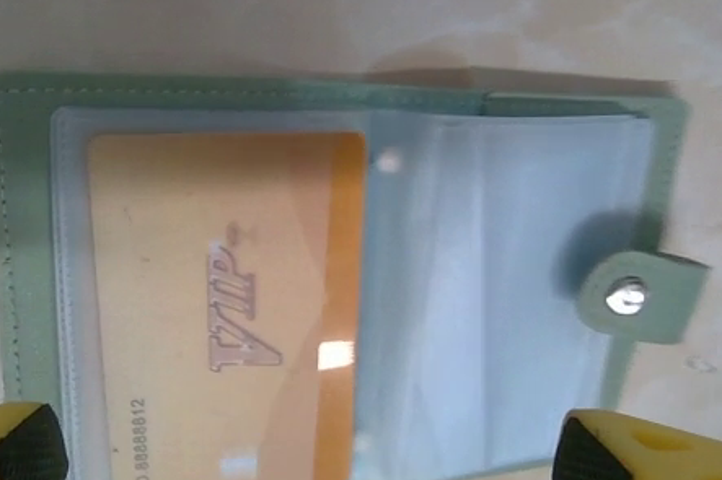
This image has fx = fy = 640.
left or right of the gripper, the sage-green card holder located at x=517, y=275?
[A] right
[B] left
[A]
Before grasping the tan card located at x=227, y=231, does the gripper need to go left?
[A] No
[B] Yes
[B]
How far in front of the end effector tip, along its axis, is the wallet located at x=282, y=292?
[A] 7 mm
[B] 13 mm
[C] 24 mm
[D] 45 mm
[D]
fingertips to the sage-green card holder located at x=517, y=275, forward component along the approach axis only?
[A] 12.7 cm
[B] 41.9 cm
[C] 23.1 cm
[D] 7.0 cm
[D]
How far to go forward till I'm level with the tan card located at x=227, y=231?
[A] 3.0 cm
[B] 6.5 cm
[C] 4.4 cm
[C]
